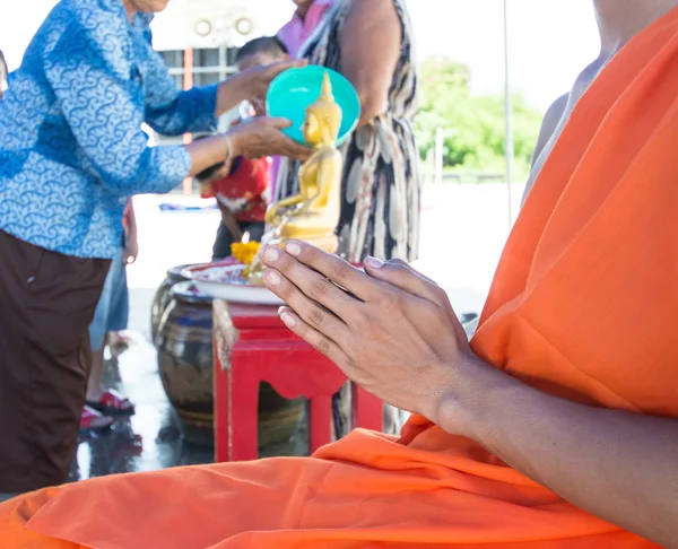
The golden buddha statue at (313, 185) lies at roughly 248 centimeters from the camera.
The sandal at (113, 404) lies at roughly 347 centimeters from the camera.
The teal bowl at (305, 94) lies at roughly 256 centimeters from the camera.
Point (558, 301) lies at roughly 151 centimeters from the camera.
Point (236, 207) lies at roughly 383 centimeters from the camera.
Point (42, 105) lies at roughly 232 centimeters from the camera.
